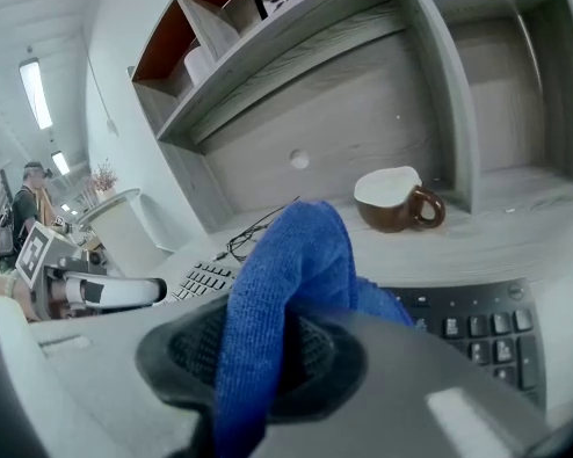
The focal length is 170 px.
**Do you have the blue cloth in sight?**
Yes

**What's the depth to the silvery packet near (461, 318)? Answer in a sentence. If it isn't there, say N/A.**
N/A

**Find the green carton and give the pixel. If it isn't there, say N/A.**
N/A

